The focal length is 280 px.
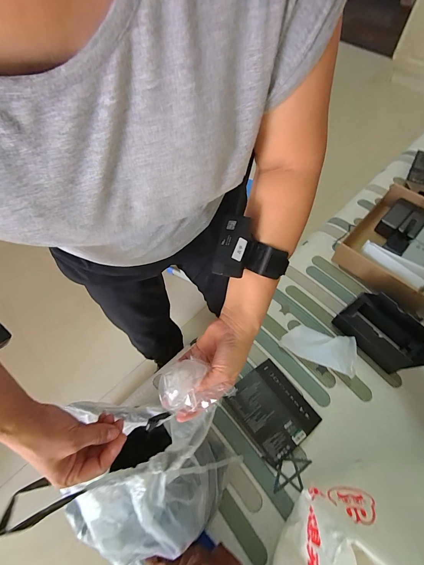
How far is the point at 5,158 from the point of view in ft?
0.629

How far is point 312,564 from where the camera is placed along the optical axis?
40.5 cm

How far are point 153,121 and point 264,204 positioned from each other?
16.3cm

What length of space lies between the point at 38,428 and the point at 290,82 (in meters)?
0.401

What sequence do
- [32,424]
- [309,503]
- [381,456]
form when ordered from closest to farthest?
[32,424] < [309,503] < [381,456]

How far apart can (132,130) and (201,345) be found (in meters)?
0.261

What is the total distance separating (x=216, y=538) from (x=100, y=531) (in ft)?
0.861

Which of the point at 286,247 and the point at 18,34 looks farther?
the point at 286,247

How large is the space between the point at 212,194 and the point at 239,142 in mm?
56

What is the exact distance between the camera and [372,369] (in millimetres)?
710

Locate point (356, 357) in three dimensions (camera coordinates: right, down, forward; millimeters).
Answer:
(360, 186, 704)

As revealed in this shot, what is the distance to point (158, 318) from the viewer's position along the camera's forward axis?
74.7 centimetres

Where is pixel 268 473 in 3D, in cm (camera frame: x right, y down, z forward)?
(12.1, 41.2, 60.9)

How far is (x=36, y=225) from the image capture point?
0.766 ft

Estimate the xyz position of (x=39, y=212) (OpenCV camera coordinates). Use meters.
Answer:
(-0.137, -0.056, 0.225)

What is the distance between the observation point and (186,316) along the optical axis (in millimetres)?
1109

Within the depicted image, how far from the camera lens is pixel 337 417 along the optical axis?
0.645 m

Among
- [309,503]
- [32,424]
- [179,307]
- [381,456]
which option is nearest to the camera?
[32,424]

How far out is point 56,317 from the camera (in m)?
1.269

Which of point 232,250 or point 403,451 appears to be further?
point 403,451

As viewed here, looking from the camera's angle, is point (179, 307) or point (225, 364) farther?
point (179, 307)

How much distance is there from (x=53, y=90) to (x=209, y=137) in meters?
0.109

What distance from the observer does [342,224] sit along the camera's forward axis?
96.4 centimetres
